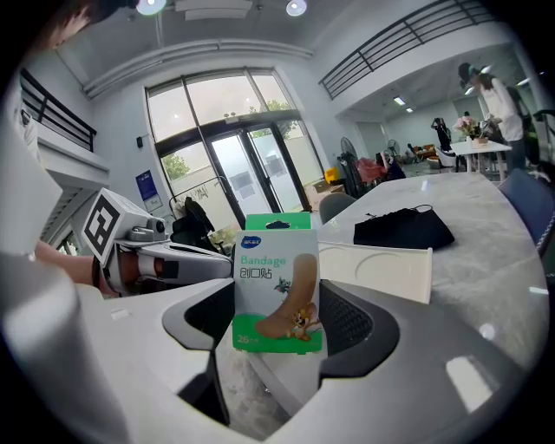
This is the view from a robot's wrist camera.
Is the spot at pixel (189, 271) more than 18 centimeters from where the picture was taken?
no
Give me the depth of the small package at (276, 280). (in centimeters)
Roughly 8.8 centimeters.
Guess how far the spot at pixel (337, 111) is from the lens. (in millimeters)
About 2908 millimeters from the camera.
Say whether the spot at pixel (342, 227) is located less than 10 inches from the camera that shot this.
no
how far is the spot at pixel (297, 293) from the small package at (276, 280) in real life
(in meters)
Around 0.018 meters.
